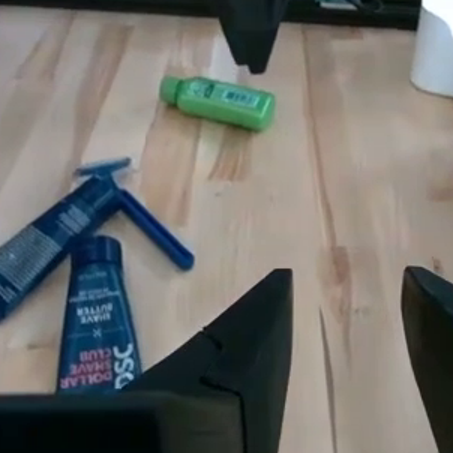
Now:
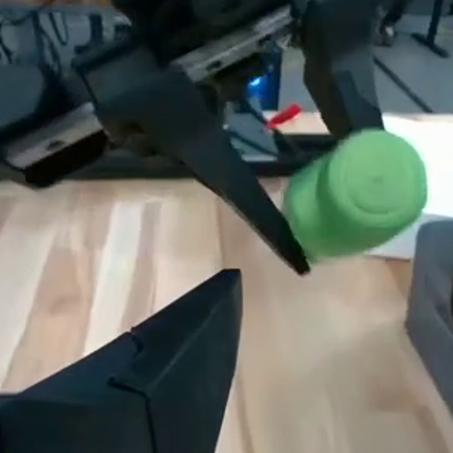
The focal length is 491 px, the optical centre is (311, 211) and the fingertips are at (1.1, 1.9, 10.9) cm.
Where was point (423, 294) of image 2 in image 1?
out of view
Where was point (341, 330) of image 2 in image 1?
[407, 145]
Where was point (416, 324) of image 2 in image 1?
out of view
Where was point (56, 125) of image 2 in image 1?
out of view
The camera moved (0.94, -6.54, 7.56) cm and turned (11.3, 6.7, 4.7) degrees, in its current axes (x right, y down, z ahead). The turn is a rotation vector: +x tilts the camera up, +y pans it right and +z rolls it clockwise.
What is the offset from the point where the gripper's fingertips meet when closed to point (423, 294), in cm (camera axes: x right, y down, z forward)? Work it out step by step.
In image 1: out of view, so can't triangulate
Depth by eye ≈ 33.4 cm
Right of the camera = (x − centre x) × depth ÷ focal length = (423 − 311) × 33.4 ÷ 491 = 7.6 cm
Down from the camera = (y − centre y) × depth ÷ focal length = (294 − 211) × 33.4 ÷ 491 = 5.6 cm
Offset = (right, down, depth) − fingertips = (7.6, 5.6, 33.4) − (1.1, 1.9, 10.9) = (6.5, 3.7, 22.5) cm
Would the fingertips close on that exact spot? no
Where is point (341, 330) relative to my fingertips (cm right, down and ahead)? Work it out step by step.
In image 1: (407, 145)
Lens distortion: small
With the camera's turn undone = (407, 145) rotated by (-11.3, -6.7, -4.7) degrees = (346, 237)
Parallax in y = 237 − 330 = -93 px
Pixels from centre = 237 − 211 = 26 px
Depth = (focal length × move down − pixels from centre × move ahead) ÷ parallax = (491 × (-6.54) − 26 × 7.56) ÷ (-93) = (-3211.14 − 196.56) ÷ (-93) = -3407.7 ÷ (-93) = 36.6 cm
Right of the camera = (x − centre x) × depth ÷ focal length = (341 − 311) × 36.6 ÷ 491 = 2.2 cm
Down from the camera = (y − centre y) × depth ÷ focal length = (330 − 211) × 36.6 ÷ 491 = 8.9 cm
Offset = (right, down, depth) − fingertips = (2.2, 8.9, 36.6) − (1.1, 1.9, 10.9) = (1.1, 7.0, 25.7) cm
Would the fingertips close on that exact spot? no
